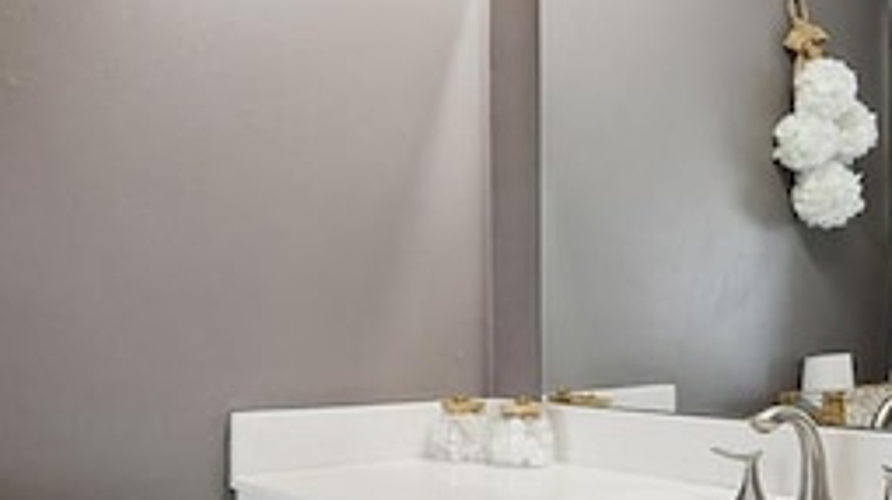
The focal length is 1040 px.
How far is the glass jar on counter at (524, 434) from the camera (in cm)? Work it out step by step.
Endpoints: (520, 400), (520, 467)
Actual size ≈ 12.1 cm
Size in pixels = 467 - 400 = 67 px
Depth = focal length * actual size / size in pixels = 1040 * 12.1 / 67 = 187.8 cm
